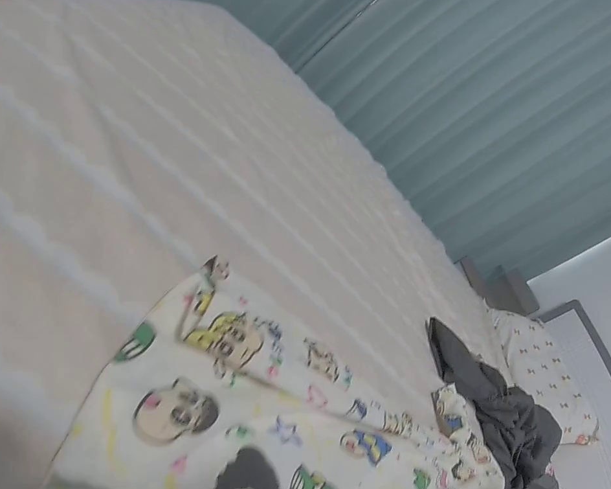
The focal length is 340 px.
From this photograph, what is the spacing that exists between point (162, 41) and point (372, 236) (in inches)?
19.49

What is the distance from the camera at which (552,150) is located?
1.41 m

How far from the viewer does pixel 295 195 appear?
48.4cm

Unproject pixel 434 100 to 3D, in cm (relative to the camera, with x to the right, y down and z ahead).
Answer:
(52.9, -61.6, 136.4)

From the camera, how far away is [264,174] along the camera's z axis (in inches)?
17.64

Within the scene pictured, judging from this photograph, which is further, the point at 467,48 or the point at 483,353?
the point at 467,48

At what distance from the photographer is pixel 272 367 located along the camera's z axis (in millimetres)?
225

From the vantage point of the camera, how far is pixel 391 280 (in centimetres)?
60.3

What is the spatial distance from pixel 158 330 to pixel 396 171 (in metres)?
1.50

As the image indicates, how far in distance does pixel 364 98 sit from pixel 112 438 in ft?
4.85

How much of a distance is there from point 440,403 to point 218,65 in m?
0.68

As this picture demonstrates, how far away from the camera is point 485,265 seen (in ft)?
6.13

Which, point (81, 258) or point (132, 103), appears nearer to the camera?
point (81, 258)

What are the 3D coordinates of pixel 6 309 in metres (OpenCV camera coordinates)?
(-0.150, 0.023, 0.131)

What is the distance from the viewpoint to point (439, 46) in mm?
1245

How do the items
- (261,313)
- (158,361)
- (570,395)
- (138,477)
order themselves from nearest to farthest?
(138,477) < (158,361) < (261,313) < (570,395)

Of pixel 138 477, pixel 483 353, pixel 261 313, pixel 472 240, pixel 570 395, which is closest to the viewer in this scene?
pixel 138 477

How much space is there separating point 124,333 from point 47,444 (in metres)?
0.08

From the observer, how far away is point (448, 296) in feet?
3.00

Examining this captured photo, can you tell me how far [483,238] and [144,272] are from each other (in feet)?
6.16

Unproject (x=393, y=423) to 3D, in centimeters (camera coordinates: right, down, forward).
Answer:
(9.5, 18.1, 31.0)

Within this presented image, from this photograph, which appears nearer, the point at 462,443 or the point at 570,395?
the point at 462,443

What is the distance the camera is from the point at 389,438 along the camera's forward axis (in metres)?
0.29
